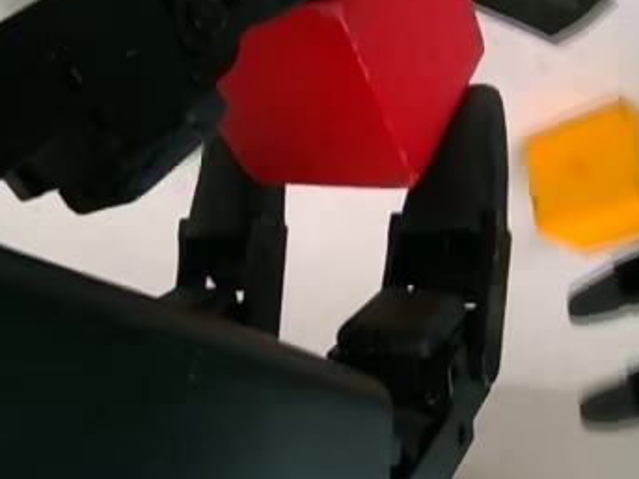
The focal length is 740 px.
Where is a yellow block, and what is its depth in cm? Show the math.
Pixel: (604, 166)
Edges: (585, 113), (618, 244)
Size in pixels = √((618 - 585)² + (244 - 113)²) = 135 px
Physical size ≈ 5.7 cm
Distance = focal length × physical size / size in pixels = 740 × 5.7 / 135 = 31.2 cm
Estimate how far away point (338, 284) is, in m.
0.510
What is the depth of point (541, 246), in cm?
47.2
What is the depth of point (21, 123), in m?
0.076
